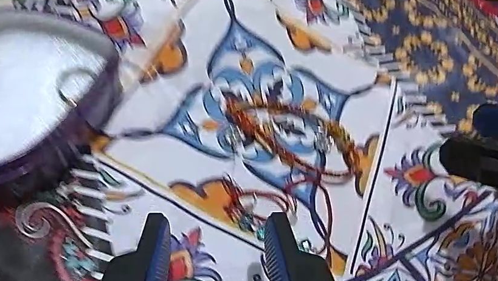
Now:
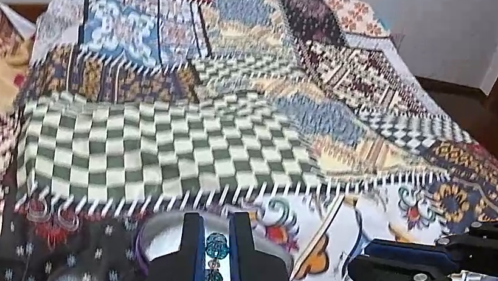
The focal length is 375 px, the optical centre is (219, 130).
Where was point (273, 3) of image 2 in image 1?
out of view
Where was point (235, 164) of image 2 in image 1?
out of view
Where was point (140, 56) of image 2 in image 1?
out of view
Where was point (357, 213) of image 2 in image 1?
out of view
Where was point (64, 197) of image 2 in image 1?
out of view
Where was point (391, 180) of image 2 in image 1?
out of view
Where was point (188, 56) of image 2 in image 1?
out of view
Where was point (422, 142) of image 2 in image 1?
out of view
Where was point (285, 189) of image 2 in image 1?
out of view
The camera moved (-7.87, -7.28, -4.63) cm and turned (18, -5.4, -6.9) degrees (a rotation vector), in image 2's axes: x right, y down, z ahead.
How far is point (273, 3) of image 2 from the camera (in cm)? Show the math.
In image 1: out of view, so can't triangulate
Estimated depth ≈ 73.7 cm
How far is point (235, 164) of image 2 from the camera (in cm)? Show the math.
In image 1: out of view, so can't triangulate
Estimated depth ≈ 29.8 cm
